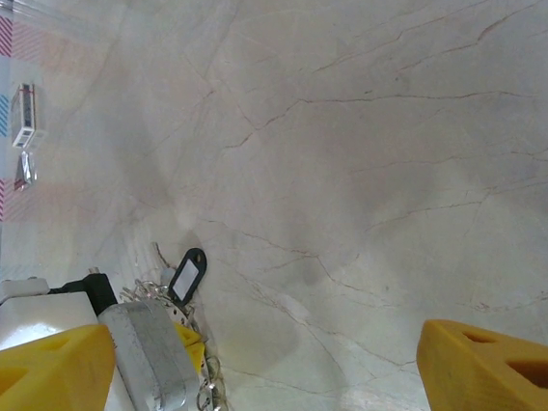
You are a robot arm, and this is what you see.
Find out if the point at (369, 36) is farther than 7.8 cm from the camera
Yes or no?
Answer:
Yes
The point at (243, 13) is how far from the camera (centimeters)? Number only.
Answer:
24.9
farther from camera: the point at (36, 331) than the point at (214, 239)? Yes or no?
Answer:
No
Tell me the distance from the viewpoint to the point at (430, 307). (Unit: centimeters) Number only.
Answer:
15.8
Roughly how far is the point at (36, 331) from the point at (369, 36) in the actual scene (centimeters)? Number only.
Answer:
21.6
